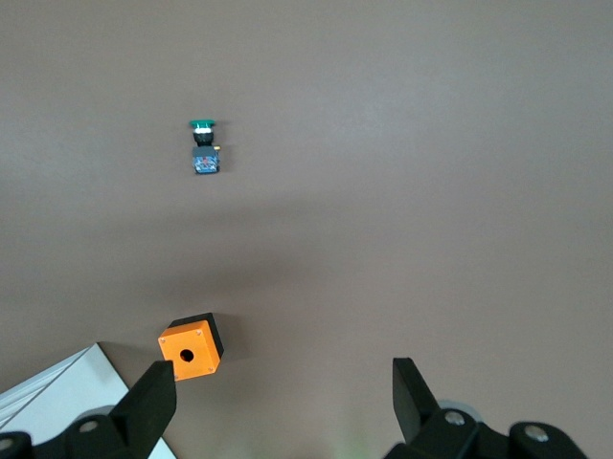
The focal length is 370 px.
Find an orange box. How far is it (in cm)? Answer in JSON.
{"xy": [190, 347], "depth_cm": 56.9}
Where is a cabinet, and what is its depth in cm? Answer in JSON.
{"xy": [81, 403], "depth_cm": 54.5}
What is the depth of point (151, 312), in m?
0.626
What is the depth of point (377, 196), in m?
0.585
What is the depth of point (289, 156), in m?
0.574
